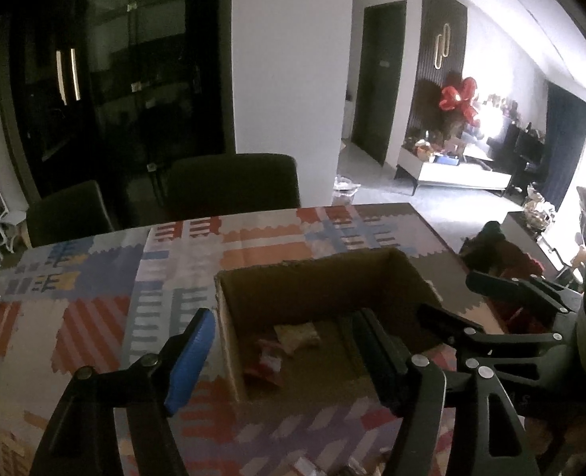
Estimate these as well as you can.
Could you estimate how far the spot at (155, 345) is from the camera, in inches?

12.8

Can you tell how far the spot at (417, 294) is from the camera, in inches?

10.8

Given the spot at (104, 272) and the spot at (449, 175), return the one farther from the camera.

spot at (449, 175)

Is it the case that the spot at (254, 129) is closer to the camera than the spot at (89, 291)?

No.

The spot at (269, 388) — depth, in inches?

11.4

